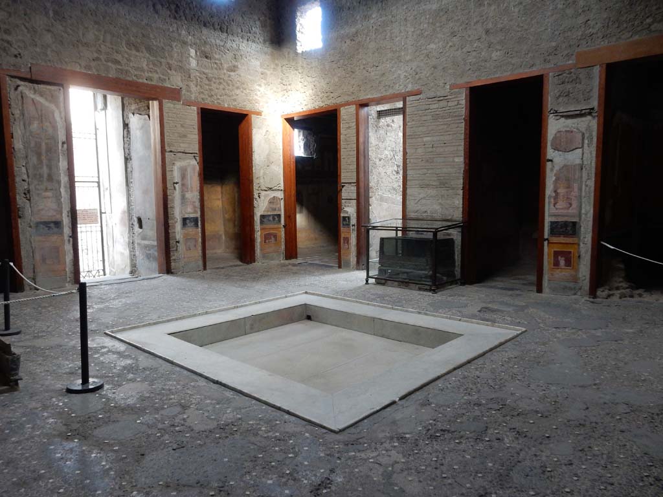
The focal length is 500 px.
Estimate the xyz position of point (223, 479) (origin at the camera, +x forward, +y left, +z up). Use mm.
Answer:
(2529, 545, -1170)

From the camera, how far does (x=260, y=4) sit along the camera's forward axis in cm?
1008

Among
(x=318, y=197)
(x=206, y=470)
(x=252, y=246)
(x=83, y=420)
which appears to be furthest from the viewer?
(x=318, y=197)

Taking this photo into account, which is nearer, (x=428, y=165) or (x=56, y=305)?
(x=56, y=305)

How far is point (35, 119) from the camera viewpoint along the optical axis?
7.36 metres

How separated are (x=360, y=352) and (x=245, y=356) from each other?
1.25 m

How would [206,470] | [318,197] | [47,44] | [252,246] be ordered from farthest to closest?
1. [318,197]
2. [252,246]
3. [47,44]
4. [206,470]

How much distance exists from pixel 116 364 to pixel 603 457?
3672 millimetres

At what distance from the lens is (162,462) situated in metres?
2.69

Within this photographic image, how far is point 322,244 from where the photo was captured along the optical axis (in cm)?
1334

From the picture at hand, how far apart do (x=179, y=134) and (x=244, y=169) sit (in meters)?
1.60

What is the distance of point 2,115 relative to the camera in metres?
7.03

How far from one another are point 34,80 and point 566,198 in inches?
305

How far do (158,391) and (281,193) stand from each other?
7.33 metres

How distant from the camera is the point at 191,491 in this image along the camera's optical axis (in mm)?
2430

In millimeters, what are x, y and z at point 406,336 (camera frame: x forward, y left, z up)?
(5629, -848, -994)

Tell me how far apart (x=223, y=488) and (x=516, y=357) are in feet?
9.38

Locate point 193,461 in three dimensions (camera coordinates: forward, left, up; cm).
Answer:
(270, 74, -115)

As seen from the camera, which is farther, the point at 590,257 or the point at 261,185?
the point at 261,185

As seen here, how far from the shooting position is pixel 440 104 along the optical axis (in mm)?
7891

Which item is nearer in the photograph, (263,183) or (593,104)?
(593,104)

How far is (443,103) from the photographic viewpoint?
25.8 feet

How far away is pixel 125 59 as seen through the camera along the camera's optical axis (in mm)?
8273
